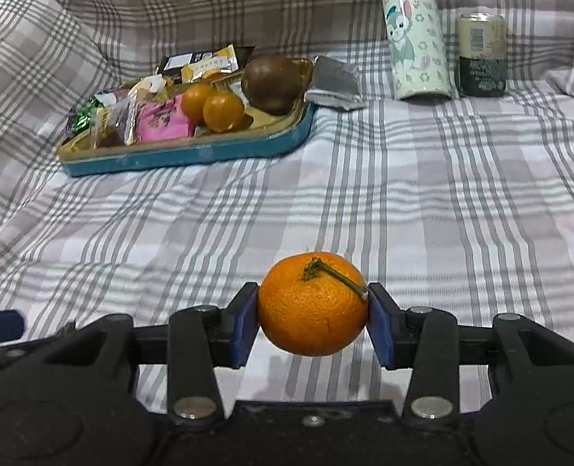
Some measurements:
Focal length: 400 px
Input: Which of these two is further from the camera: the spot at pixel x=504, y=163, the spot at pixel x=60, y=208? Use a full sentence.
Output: Of the spot at pixel x=504, y=163 and the spot at pixel x=60, y=208, the camera is farther from the spot at pixel x=60, y=208.
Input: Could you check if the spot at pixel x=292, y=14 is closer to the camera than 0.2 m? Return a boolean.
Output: false
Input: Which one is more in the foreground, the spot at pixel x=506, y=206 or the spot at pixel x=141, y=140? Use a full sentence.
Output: Of the spot at pixel x=506, y=206 and the spot at pixel x=141, y=140, the camera is closer to the spot at pixel x=506, y=206.
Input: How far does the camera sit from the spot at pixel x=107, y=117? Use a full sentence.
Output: The z-distance from the camera to the spot at pixel x=107, y=117 is 0.401 m.
